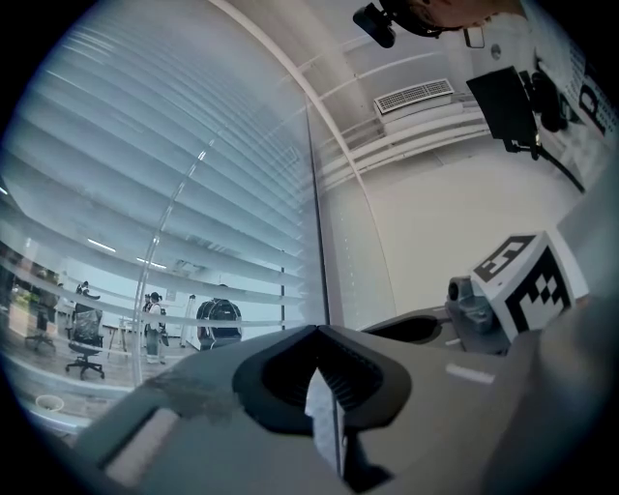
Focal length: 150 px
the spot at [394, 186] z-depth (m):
1.82
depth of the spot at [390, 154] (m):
1.52
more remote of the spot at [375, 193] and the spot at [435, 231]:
spot at [375, 193]
